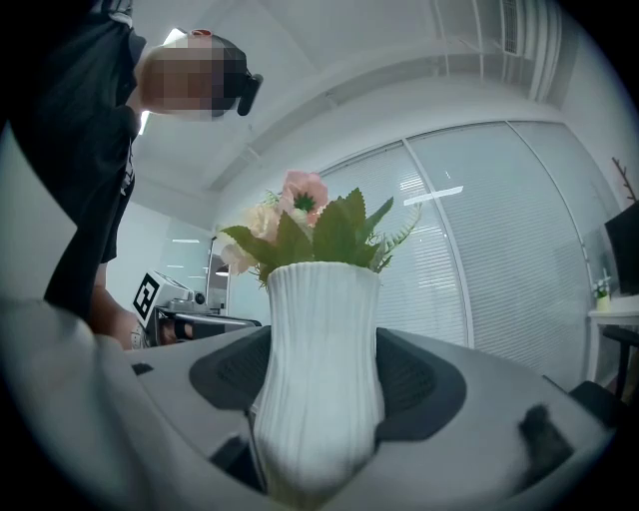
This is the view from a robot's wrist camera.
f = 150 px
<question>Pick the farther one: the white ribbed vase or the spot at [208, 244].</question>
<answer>The spot at [208, 244]</answer>
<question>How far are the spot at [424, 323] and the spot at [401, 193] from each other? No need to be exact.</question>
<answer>87 centimetres</answer>
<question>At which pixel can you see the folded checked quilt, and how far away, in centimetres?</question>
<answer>Not in view</answer>
